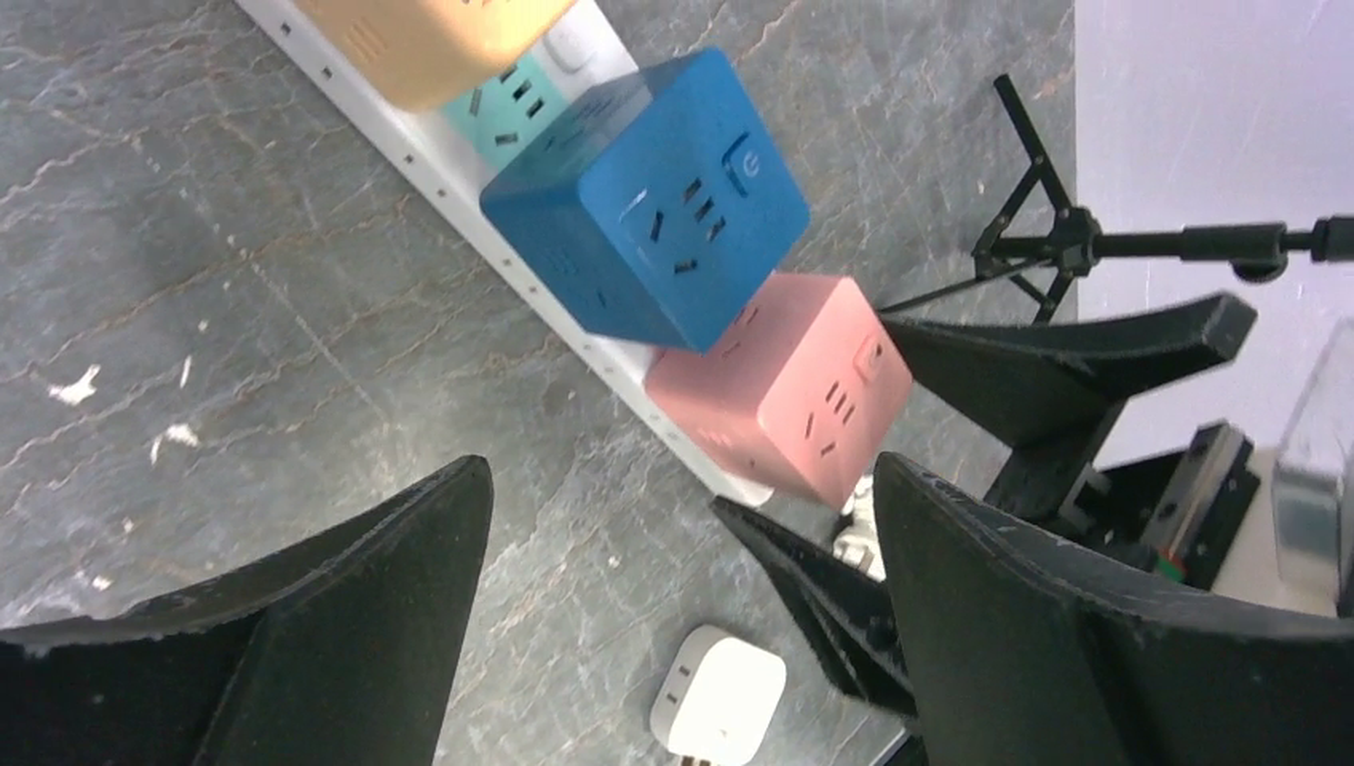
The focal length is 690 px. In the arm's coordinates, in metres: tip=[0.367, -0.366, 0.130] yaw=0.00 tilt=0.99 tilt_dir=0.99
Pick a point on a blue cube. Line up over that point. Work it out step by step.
Blue cube: at (655, 200)
Where the gripper would land: (464, 412)
Gap right in the image ≈ 0.014 m
Gap up in the image ≈ 0.062 m
Image right, in the arm's axes = (cos(yaw), sin(yaw)) = (cos(0.00), sin(0.00)) = (1.000, 0.000)
Image up, in the arm's axes = (-sin(yaw), cos(yaw)) = (0.000, 1.000)
Move = gap right * image right + gap up * image up = 0.014 * (1.000, 0.000) + 0.062 * (0.000, 1.000) = (0.014, 0.062) m
Target = tip + move = (0.367, -0.366) + (0.014, 0.062) = (0.381, -0.304) m
Distance to move = sqrt(0.014^2 + 0.062^2) = 0.064 m
Lined up to begin with (within 0.02 m)? 0.064 >= 0.02, so no
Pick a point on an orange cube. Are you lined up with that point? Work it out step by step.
Orange cube: at (431, 32)
Where the gripper would land: (464, 412)
Gap right in the image ≈ -0.036 m
Gap up in the image ≈ 0.093 m
Image right, in the arm's axes = (cos(yaw), sin(yaw)) = (cos(0.00), sin(0.00)) = (1.000, 0.000)
Image up, in the arm's axes = (-sin(yaw), cos(yaw)) = (0.000, 1.000)
Move = gap right * image right + gap up * image up = -0.036 * (1.000, 0.000) + 0.093 * (0.000, 1.000) = (-0.036, 0.093) m
Target = tip + move = (0.367, -0.366) + (-0.036, 0.093) = (0.331, -0.273) m
Distance to move = sqrt((-0.036)^2 + 0.093^2) = 0.100 m
Lined up (within 0.02 m)? 0.100 >= 0.02, so no
